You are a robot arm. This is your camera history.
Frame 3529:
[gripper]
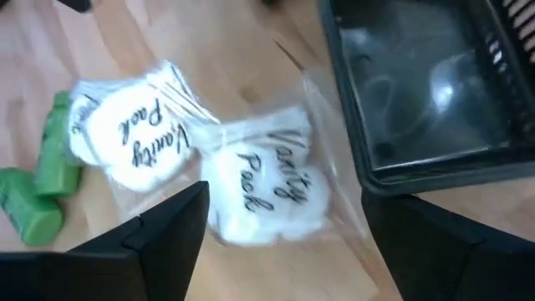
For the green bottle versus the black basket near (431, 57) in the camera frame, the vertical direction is down.
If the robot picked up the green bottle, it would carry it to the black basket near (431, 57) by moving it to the right in the frame.
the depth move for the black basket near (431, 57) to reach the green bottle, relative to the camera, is farther
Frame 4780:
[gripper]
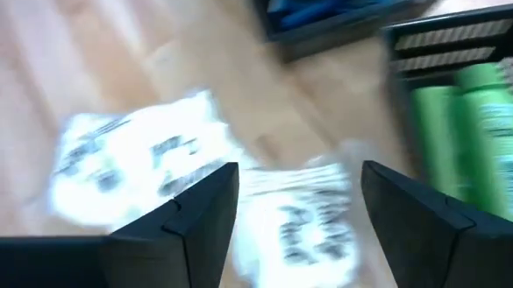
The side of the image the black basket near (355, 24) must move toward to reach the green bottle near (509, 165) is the right.
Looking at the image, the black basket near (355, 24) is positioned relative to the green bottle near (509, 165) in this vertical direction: up.
